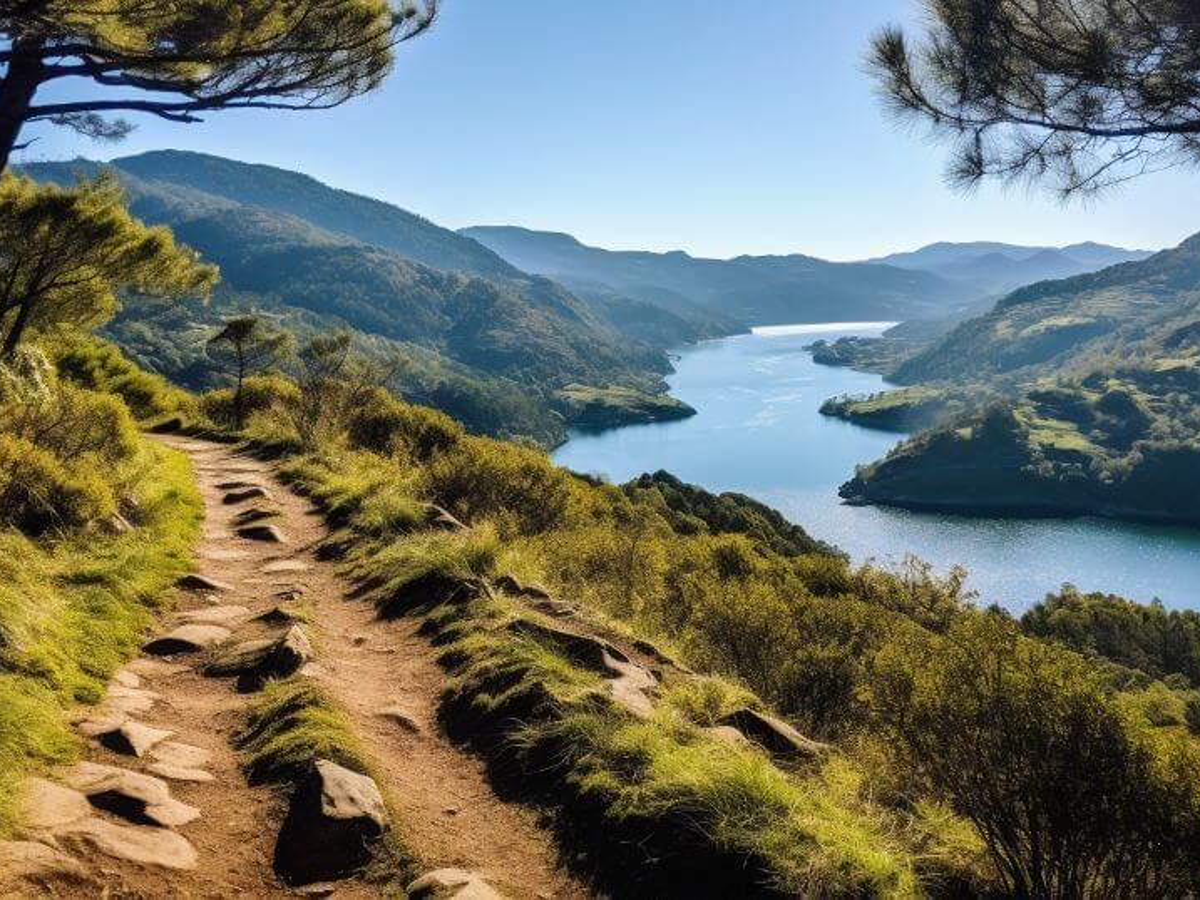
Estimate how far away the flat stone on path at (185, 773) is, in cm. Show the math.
Edges: (146, 767), (215, 779)
Actual size ~ 33.7 cm
Size in the image = sqrt((215 - 146)**2 + (779 - 767)**2) = 70 px
Focal length ~ 780 px
Distance from the camera = focal length * actual size / size in the image = 780 * 33.7 / 70 = 375.5 cm
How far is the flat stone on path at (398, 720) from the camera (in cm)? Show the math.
Edges: (380, 710), (421, 732)
Actual size ~ 28.5 cm
Size in the image = sqrt((421 - 380)**2 + (732 - 710)**2) = 47 px
Distance from the camera = focal length * actual size / size in the image = 780 * 28.5 / 47 = 473.0 cm
